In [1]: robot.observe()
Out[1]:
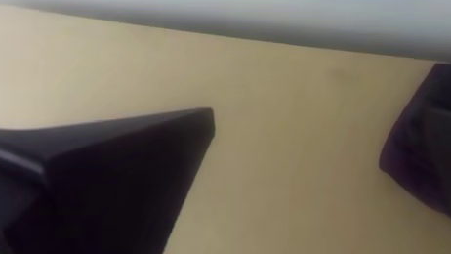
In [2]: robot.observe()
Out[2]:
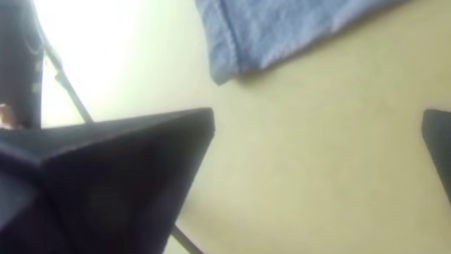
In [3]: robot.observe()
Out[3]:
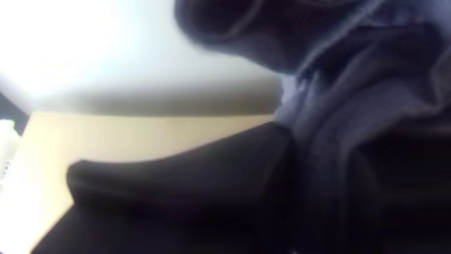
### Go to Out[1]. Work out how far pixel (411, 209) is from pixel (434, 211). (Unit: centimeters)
The segment joining pixel (411, 209) and pixel (434, 211) has a length of 2.4 cm.

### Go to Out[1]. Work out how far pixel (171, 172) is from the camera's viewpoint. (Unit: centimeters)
In camera coordinates, pixel (171, 172) has a depth of 9.3 cm.

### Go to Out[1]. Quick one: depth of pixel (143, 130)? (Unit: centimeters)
From where the picture was taken, pixel (143, 130) is about 8.1 cm away.

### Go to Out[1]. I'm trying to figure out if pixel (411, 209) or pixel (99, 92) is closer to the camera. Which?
Of pixel (411, 209) and pixel (99, 92), the shallower in depth is pixel (411, 209).

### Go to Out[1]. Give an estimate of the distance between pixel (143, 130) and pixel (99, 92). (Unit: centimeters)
The estimated distance from pixel (99, 92) to pixel (143, 130) is 39.2 cm.

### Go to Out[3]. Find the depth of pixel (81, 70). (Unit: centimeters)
The depth of pixel (81, 70) is 78.6 cm.

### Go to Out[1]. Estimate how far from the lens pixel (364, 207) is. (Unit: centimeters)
The z-distance from the camera to pixel (364, 207) is 30.6 cm.

